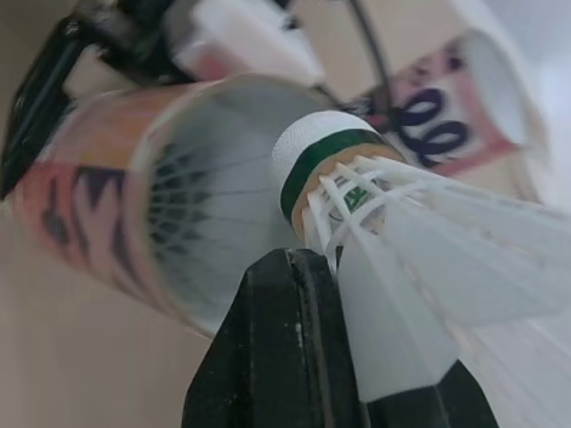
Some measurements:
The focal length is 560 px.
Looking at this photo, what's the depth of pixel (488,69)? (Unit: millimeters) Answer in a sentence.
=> Pixel (488,69) sits 306 mm from the camera.
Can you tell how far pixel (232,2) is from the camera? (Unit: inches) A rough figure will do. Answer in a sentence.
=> From the viewpoint of this photo, pixel (232,2) is 8 in away.
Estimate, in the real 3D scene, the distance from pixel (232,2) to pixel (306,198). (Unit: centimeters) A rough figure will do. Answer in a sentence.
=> A string stretched from pixel (232,2) to pixel (306,198) would measure 13 cm.
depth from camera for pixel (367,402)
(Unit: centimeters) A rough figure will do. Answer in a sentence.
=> Pixel (367,402) sits 6 cm from the camera.
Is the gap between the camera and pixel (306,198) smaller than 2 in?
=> Nope.
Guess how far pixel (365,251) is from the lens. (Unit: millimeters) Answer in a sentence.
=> From the viewpoint of this photo, pixel (365,251) is 78 mm away.
